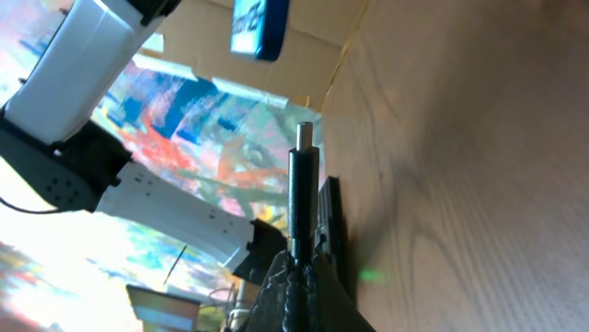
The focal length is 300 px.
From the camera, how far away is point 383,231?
15.55 inches

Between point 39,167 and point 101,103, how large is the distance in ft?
2.63

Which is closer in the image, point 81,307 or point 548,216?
point 548,216

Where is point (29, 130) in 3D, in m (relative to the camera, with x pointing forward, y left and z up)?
(0.302, 0.267, 0.035)

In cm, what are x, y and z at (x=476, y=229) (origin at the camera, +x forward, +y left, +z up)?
(25.1, -15.6, -5.5)

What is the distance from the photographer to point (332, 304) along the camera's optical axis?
65mm

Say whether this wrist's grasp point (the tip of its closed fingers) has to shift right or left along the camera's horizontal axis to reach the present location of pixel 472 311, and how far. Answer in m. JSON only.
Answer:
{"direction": "right", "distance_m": 0.143}

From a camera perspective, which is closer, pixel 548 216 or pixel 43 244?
pixel 548 216

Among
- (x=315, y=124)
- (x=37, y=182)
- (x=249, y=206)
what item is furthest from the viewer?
(x=249, y=206)

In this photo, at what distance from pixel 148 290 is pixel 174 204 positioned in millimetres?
1505

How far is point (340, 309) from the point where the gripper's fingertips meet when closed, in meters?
0.03

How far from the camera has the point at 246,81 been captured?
0.89m

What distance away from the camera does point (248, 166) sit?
1147mm

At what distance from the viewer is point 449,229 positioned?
28.1 centimetres

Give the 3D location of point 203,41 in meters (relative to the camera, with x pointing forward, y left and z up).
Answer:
(0.807, 0.238, 0.332)

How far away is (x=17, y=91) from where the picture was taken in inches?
11.20

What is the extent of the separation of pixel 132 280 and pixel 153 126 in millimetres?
1311

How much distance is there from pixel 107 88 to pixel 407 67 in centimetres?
39.6

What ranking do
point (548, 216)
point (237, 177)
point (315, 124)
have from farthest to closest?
point (237, 177), point (315, 124), point (548, 216)

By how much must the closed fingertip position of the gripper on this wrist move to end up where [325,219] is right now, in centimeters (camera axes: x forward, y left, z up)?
(45.9, -6.3, -6.7)

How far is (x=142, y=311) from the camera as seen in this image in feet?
5.78

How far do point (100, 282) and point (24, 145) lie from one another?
6.723ft

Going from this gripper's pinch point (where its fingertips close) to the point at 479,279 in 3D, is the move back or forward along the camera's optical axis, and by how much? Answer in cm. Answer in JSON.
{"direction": "forward", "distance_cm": 14.1}

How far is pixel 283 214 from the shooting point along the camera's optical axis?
1341 mm

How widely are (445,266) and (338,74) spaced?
659mm

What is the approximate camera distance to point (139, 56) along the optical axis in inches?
33.42

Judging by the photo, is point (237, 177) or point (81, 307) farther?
point (81, 307)
